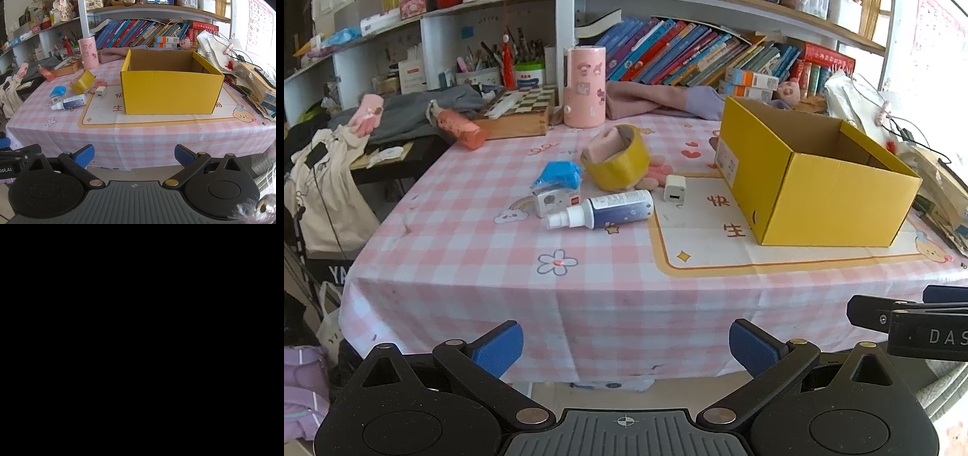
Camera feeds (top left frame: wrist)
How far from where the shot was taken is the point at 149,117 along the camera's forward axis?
12.46 inches

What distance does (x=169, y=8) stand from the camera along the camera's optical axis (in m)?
0.548

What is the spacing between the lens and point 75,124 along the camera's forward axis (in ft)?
1.025

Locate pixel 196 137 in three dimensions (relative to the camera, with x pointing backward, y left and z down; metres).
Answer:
(-0.276, -0.149, 0.055)

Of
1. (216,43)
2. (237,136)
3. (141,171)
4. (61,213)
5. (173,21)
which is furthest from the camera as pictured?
(141,171)

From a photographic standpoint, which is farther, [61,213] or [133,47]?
[133,47]

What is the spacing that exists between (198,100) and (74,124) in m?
0.319

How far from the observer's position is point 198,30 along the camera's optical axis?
66.0cm

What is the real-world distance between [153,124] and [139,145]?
61 millimetres

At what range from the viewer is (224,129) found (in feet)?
0.882

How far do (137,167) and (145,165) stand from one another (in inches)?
1.09

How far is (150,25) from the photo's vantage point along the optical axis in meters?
0.658

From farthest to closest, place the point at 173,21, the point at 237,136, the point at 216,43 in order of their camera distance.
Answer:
the point at 173,21 > the point at 216,43 > the point at 237,136

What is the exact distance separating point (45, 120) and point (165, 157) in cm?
36.9

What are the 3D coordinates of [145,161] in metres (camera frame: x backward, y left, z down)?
(-0.350, -0.034, 0.134)

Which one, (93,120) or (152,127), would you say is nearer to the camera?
(152,127)

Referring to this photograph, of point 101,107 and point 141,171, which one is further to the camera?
point 141,171

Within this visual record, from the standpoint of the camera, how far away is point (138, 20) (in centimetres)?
64.4

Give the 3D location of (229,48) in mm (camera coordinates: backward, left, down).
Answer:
(-480, -518, -358)

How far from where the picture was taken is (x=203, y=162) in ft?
0.234

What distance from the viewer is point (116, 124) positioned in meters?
0.306

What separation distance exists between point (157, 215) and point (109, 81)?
0.479m

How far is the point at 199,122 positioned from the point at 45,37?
3.755 ft
